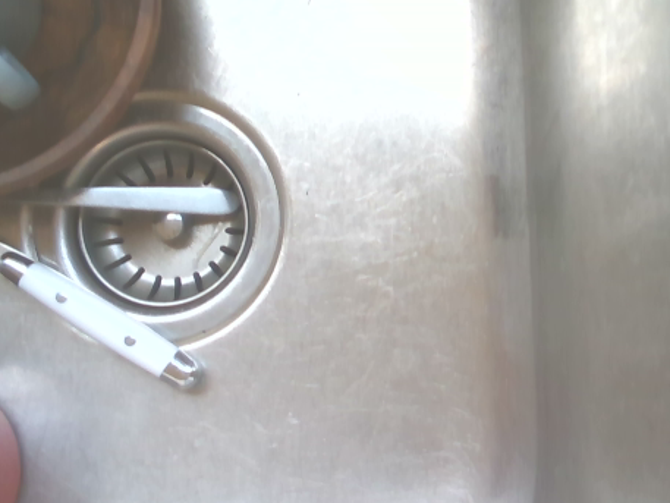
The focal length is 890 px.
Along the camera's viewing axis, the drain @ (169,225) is 15.2 in out.
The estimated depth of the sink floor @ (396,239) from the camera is 14.8 in.
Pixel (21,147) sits 15.2 in from the camera.
